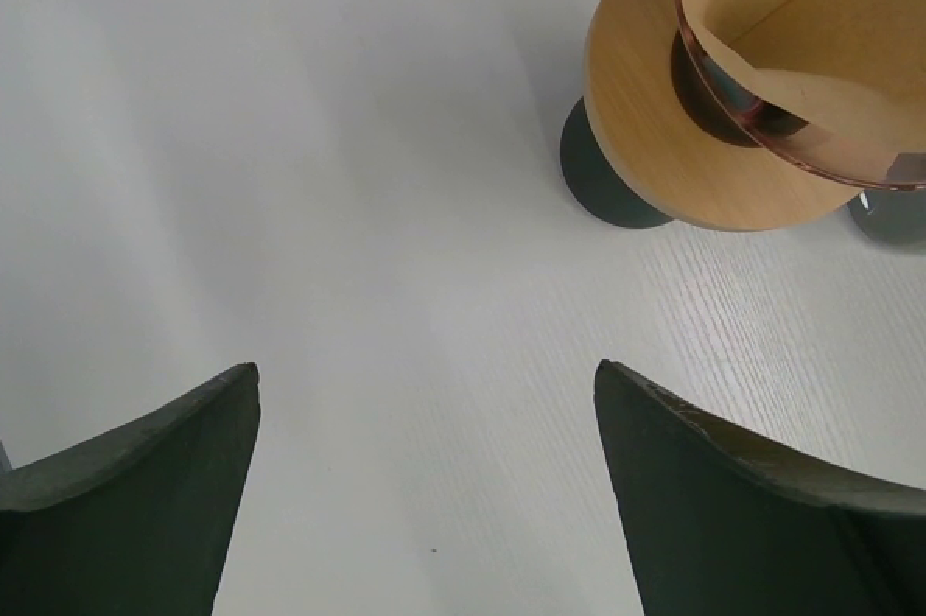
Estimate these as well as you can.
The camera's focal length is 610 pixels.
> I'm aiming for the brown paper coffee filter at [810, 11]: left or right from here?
Right
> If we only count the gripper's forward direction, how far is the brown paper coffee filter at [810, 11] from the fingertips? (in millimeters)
120 millimeters
